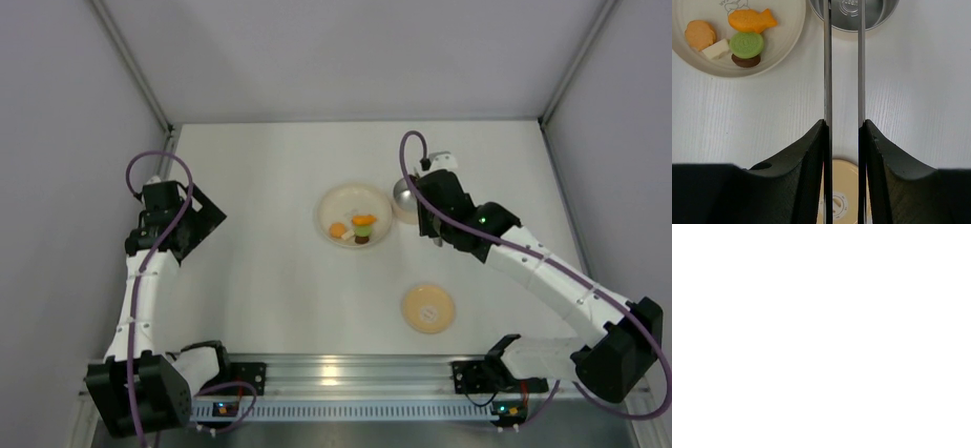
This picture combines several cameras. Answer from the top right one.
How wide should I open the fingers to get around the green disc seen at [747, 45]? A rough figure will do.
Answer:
5 centimeters.
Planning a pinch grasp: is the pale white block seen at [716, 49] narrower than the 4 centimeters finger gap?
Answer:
Yes.
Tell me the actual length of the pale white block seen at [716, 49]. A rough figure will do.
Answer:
3 centimeters.
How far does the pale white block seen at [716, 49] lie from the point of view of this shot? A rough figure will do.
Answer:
29 centimeters.
